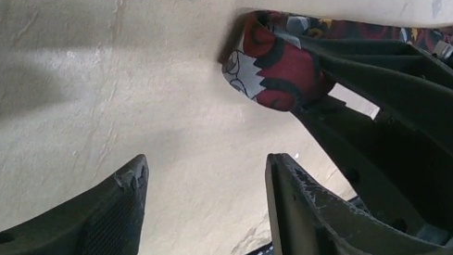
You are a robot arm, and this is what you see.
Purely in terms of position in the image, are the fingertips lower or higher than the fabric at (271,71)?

lower

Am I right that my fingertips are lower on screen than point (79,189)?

no

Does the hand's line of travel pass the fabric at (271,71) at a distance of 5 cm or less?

yes

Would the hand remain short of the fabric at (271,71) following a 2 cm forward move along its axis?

yes

